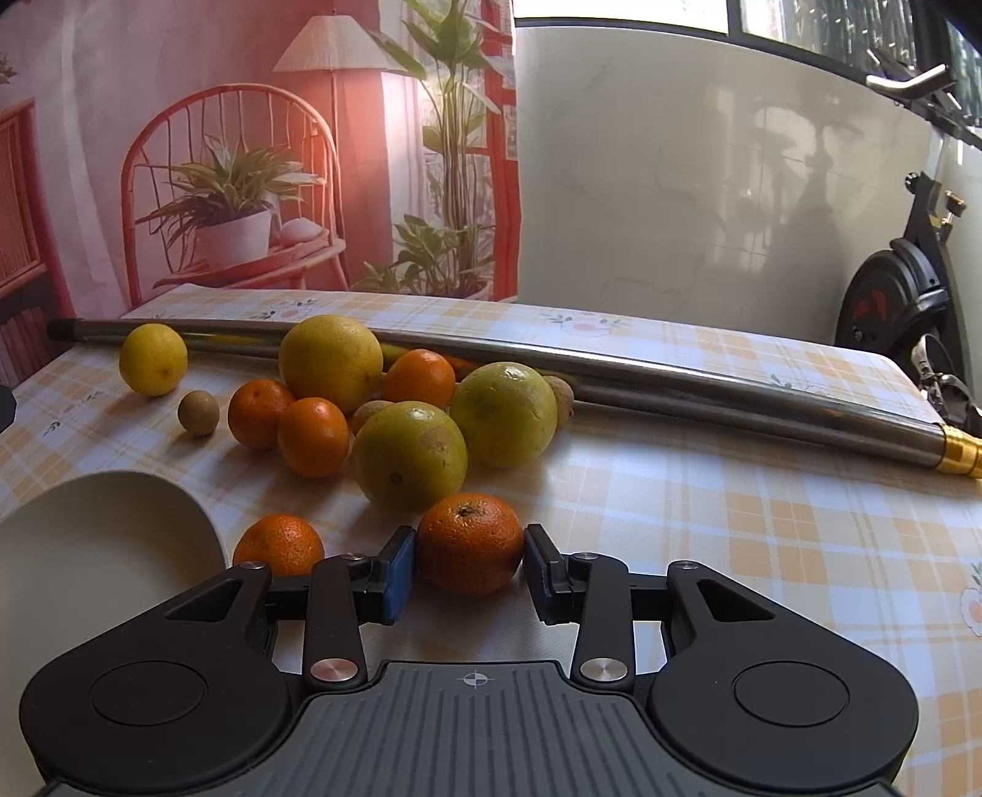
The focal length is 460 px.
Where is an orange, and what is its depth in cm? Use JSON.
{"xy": [468, 537], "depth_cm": 12.5}
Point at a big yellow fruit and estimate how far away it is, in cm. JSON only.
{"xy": [329, 355], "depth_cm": 22.5}
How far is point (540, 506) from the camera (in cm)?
19.0
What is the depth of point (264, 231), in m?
0.694
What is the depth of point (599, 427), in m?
0.231
